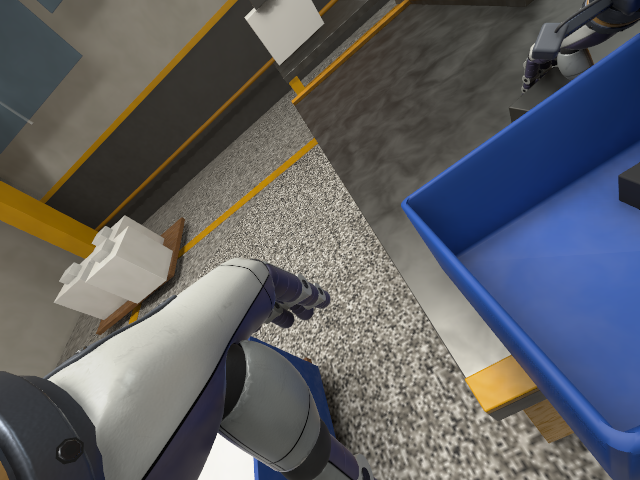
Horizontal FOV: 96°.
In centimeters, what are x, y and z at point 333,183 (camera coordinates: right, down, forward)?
(10.7, -44.6, 226.8)

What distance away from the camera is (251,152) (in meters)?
3.788

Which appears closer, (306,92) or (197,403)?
(197,403)

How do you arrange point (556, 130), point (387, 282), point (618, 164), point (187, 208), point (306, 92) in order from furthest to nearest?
1. point (187, 208)
2. point (387, 282)
3. point (306, 92)
4. point (618, 164)
5. point (556, 130)

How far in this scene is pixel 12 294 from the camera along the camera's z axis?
147.16 inches

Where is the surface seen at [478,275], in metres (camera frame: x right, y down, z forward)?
(0.203, 0.045, 0.367)

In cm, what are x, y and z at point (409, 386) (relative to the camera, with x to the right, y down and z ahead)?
(36.0, 59.0, 115.5)

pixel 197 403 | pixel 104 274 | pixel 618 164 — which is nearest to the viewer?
pixel 197 403

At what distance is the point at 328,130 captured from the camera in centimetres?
87.1

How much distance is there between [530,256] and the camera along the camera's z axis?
34.3 centimetres

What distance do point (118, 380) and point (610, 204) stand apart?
1.513ft

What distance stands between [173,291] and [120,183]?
2.765 metres

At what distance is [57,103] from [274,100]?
121.25 inches

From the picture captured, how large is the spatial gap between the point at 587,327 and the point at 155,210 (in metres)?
5.656

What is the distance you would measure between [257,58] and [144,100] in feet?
5.424

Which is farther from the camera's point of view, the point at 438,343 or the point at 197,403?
the point at 438,343

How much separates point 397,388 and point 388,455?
23.0cm

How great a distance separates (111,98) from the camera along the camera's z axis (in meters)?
4.218

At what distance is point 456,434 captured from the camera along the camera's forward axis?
3.240 feet

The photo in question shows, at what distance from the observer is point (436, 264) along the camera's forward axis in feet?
1.391

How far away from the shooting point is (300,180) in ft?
8.546

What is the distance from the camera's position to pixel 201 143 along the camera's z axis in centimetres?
446.1

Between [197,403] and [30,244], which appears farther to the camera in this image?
[30,244]
